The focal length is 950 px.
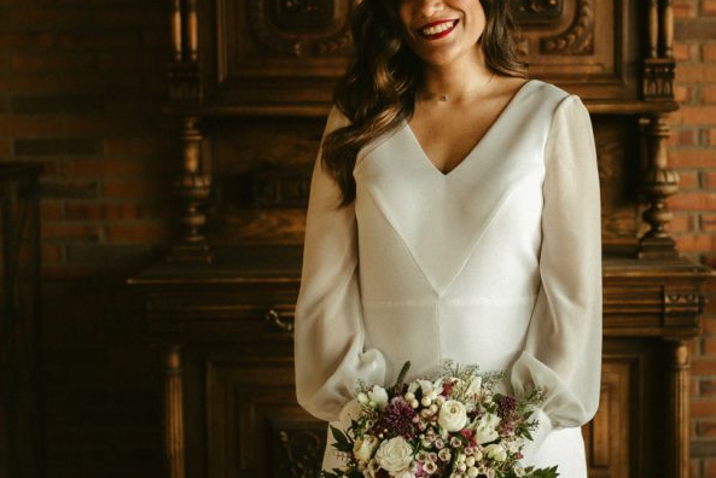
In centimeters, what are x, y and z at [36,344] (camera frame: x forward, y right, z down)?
(343, -110, 36)

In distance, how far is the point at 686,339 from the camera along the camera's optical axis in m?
2.78

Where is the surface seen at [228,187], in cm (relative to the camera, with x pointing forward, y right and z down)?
(329, -44, -18)

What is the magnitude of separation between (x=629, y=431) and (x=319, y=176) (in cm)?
152

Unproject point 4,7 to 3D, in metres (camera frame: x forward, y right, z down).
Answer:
(3.41, -1.23, -0.81)

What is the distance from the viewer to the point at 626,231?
10.3 feet

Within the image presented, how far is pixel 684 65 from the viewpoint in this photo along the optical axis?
3211mm

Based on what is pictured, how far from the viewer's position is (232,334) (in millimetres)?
2897

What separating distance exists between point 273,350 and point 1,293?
119 centimetres

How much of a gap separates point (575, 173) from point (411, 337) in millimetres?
426

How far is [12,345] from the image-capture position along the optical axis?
3.30m

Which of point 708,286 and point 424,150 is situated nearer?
point 424,150

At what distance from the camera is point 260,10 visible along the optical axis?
300cm

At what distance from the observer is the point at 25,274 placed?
3.50 m

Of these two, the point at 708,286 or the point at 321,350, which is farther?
the point at 708,286

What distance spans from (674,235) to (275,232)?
139cm

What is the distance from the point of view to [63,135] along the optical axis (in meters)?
3.44

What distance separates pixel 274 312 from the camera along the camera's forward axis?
285 centimetres

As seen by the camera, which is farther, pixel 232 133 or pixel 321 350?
pixel 232 133

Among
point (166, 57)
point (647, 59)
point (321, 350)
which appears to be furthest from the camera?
point (166, 57)

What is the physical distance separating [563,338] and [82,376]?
231 centimetres

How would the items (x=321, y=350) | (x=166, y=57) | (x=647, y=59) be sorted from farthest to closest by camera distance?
(x=166, y=57) → (x=647, y=59) → (x=321, y=350)

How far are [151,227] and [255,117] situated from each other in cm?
59
